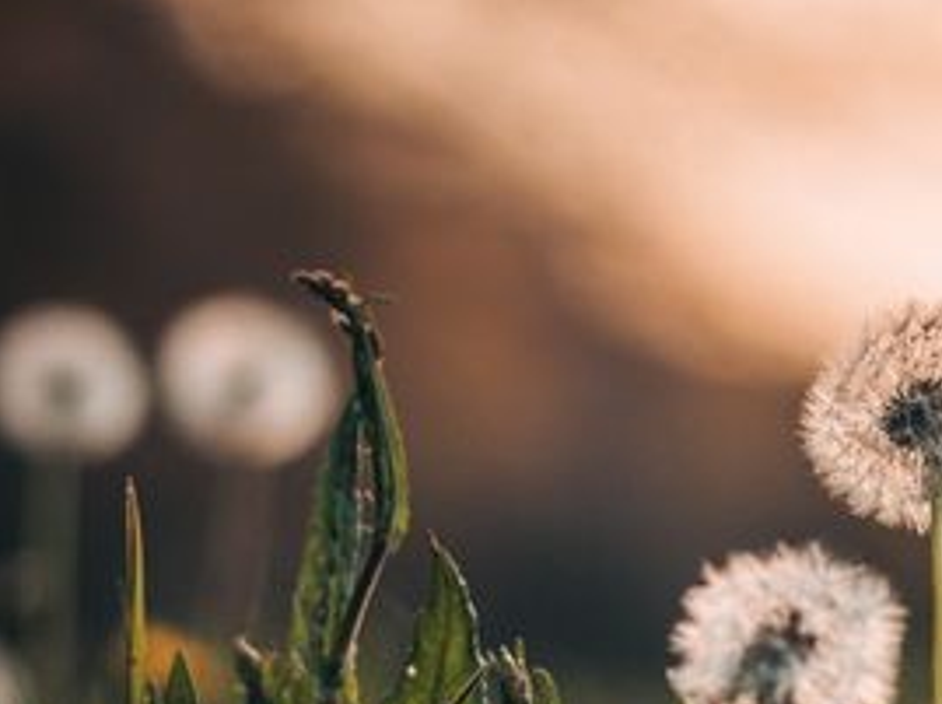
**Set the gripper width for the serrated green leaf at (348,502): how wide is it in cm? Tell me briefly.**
1.7 centimeters or so.

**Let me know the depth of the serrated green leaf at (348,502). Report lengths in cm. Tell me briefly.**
About 60.7 centimeters.

